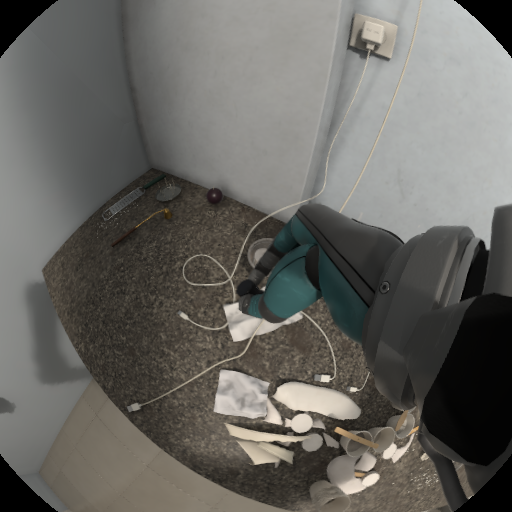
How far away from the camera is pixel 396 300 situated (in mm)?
39

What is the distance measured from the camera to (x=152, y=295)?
0.39 metres

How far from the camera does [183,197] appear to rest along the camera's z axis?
56.6 cm

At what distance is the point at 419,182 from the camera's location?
0.31 metres

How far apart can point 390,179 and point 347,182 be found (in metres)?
0.11

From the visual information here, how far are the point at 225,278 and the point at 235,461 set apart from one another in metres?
0.38

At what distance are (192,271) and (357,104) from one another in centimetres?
51.9

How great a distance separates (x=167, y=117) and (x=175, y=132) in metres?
0.06

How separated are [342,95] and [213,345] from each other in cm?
57.3

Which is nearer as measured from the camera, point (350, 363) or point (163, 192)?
point (350, 363)

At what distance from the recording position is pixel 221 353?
1.083 ft

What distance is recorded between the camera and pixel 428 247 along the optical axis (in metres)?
0.04

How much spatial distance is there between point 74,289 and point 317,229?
606 millimetres

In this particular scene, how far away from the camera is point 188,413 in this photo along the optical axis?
0.26 metres

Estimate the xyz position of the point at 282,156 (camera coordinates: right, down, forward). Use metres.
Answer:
(0.056, -0.212, 0.376)

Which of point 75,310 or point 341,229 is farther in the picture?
point 75,310

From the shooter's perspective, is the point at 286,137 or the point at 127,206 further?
the point at 127,206

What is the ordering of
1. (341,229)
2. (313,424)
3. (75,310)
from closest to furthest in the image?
(341,229) → (313,424) → (75,310)

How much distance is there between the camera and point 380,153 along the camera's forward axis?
332 mm

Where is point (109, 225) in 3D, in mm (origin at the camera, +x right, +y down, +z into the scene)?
(-467, -97, 495)

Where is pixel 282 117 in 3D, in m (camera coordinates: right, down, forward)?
(0.051, -0.266, 0.307)

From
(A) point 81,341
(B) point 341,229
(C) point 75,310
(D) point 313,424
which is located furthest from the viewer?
(C) point 75,310

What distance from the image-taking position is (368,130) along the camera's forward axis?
311mm
